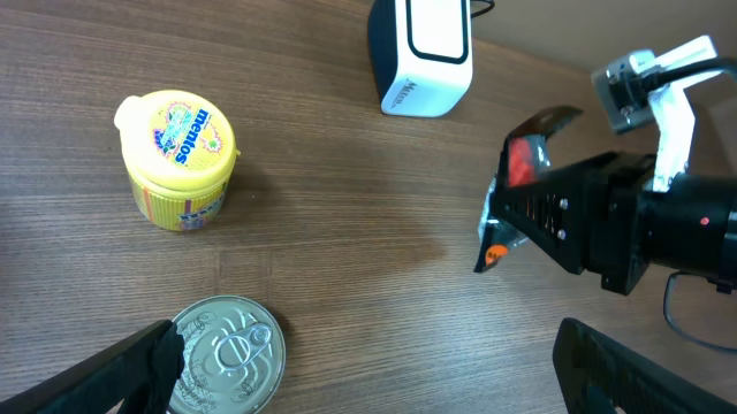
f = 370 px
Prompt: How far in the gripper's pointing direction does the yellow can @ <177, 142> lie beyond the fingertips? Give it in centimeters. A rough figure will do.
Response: The yellow can @ <177, 142> is 11 cm ahead.

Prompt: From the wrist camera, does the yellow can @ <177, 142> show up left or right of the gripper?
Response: I'm going with left.

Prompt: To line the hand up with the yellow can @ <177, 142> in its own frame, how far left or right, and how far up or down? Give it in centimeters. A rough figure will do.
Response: Go 9 cm to the left and 2 cm up.

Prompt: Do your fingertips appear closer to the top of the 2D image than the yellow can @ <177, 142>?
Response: No.

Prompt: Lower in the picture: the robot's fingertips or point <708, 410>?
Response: In the picture, point <708, 410> appears lower than the robot's fingertips.

